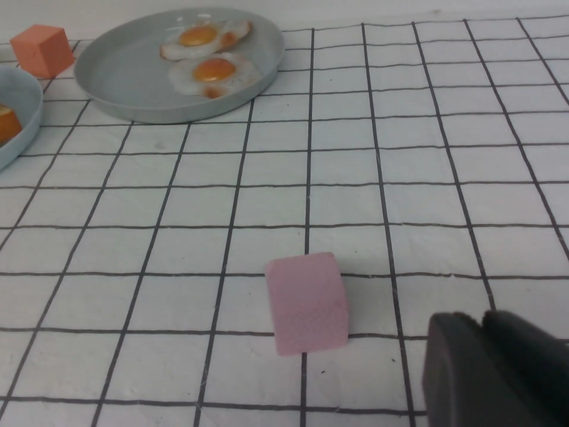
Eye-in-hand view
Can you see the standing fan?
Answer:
nope
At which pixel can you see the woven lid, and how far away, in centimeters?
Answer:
This photo doesn't show any woven lid.
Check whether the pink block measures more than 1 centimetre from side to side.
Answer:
yep
